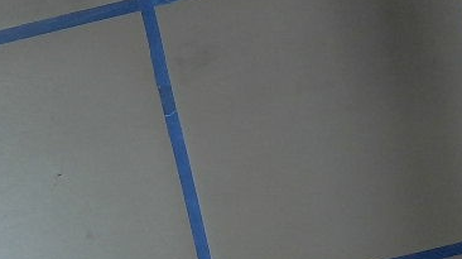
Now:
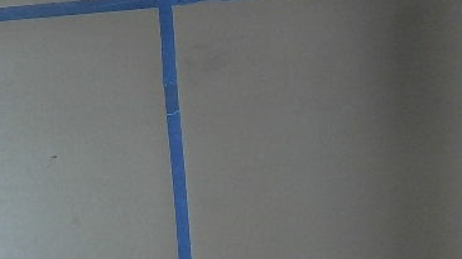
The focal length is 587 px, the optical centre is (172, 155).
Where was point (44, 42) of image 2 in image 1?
[32, 62]
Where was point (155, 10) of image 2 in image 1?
[138, 14]
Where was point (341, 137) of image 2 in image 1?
[342, 113]
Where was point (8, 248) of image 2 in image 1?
out of view
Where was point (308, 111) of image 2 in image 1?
[306, 92]
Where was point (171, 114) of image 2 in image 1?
[168, 115]
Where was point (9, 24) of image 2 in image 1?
out of view
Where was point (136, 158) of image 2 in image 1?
[141, 164]
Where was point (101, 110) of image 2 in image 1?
[99, 121]
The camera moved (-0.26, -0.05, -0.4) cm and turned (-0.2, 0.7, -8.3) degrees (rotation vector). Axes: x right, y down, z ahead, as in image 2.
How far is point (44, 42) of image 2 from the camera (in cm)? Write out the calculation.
Same point in image 1: (32, 62)
Lens distortion: small
Corrected for the turn = (32, 62) rotated by (0.2, -0.7, 8.3) degrees = (39, 40)
Parallax in x = 39 - 44 = -5 px, too small to triangulate
Estimated depth ≈ 43.5 cm
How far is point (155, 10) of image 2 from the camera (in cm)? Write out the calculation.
Same point in image 1: (138, 14)
Lens distortion: small
Corrected for the turn = (138, 14) rotated by (0.2, -0.7, 8.3) degrees = (152, 8)
Parallax in x = 152 - 155 = -3 px, too small to triangulate
Estimated depth ≈ 43.3 cm
